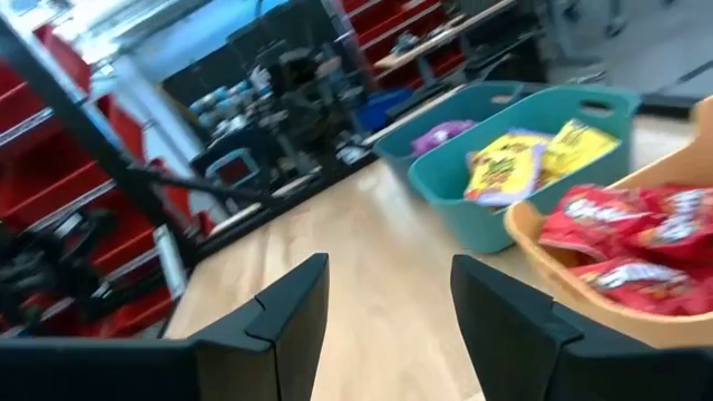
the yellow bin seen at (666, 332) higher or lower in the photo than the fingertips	lower
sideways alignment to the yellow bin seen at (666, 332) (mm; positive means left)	-126
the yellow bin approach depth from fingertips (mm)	32
